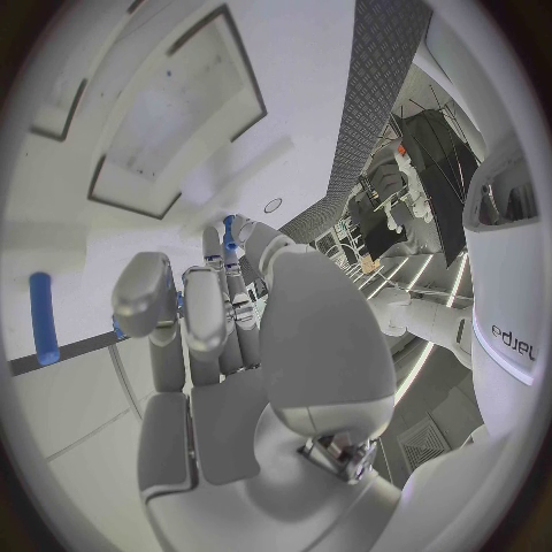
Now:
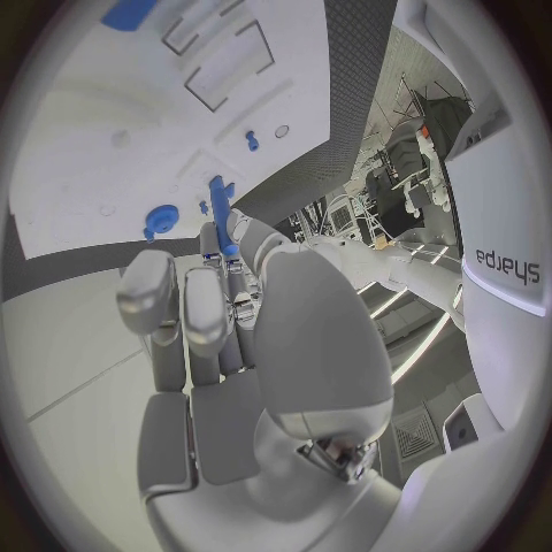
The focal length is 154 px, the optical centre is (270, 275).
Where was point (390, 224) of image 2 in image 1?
[374, 244]
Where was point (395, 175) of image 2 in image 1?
[375, 196]
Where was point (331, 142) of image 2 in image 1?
[327, 196]
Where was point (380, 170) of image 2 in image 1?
[361, 195]
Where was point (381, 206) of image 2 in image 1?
[364, 228]
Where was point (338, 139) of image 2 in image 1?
[333, 193]
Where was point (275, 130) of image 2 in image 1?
[264, 206]
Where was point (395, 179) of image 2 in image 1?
[375, 201]
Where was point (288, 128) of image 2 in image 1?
[281, 200]
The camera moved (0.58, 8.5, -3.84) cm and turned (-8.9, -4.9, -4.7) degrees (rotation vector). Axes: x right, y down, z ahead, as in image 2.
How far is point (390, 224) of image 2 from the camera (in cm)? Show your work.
In image 1: (374, 244)
Lens distortion: too large to triangulate
Estimated depth ~ 222.9 cm
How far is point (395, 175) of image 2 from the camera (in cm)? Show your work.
In image 1: (375, 196)
Lens distortion: too large to triangulate
Estimated depth ~ 159.1 cm
